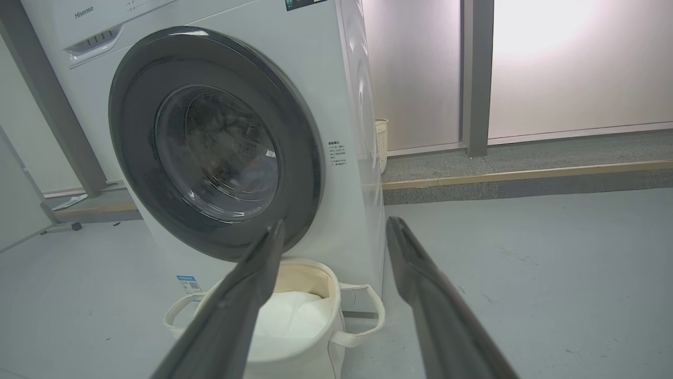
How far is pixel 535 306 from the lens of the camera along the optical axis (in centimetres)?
61.5

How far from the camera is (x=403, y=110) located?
1307 mm

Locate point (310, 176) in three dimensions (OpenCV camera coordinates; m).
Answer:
(-0.045, -0.022, 0.483)

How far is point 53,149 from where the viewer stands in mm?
1737

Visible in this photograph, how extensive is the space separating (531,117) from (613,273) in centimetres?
82.2

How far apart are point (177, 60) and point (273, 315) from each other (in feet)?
1.80

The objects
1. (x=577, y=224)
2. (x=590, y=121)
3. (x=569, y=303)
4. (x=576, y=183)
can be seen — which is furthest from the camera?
(x=590, y=121)

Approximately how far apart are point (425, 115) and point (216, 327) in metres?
1.38

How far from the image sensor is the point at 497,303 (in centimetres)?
64.4

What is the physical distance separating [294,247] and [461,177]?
813 mm

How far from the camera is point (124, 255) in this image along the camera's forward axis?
122.0cm

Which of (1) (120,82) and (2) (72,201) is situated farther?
(2) (72,201)

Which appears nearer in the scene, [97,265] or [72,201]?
[97,265]

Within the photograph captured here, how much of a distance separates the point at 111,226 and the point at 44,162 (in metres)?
0.89

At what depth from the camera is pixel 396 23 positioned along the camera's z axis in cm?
114.9

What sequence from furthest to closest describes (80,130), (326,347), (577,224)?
(80,130), (577,224), (326,347)

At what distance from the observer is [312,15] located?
397 mm

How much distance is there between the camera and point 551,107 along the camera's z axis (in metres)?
1.18

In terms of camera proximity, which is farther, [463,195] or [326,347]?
[463,195]

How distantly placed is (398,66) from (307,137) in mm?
973

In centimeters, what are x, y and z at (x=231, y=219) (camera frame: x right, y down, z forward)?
(-25.1, 7.6, 62.8)

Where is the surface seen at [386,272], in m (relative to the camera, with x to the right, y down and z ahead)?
(0.160, 0.263, 0.806)

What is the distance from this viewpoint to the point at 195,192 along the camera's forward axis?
2.120 feet
